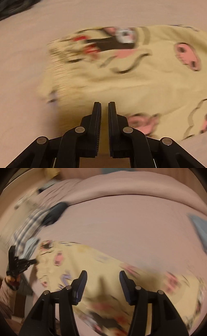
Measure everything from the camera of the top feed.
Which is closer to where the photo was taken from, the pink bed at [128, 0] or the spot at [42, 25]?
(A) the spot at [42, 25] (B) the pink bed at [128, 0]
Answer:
(A) the spot at [42, 25]
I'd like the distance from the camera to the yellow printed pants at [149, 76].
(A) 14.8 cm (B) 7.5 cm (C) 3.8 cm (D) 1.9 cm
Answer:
(A) 14.8 cm
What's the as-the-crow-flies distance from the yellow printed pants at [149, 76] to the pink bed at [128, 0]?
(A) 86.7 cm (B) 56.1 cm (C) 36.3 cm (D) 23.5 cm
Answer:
(D) 23.5 cm
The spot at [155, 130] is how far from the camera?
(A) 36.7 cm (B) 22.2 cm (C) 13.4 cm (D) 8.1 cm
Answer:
(C) 13.4 cm
